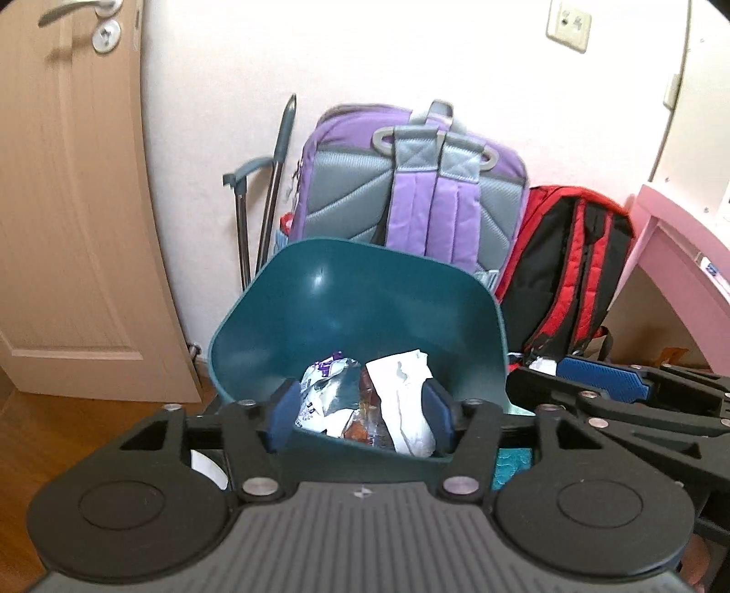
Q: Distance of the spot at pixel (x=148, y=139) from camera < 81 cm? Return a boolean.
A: true
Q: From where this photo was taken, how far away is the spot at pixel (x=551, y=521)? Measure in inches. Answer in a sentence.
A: Looking through the camera, the spot at pixel (x=551, y=521) is about 1.7 in away.
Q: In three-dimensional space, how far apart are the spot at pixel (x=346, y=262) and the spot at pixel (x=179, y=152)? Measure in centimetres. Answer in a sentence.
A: The segment joining the spot at pixel (x=346, y=262) and the spot at pixel (x=179, y=152) has a length of 42.8 cm.
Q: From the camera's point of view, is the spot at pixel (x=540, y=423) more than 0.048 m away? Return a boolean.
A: true
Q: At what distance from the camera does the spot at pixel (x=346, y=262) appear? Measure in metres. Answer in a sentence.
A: In this image, the depth of the spot at pixel (x=346, y=262) is roughly 0.371 m.
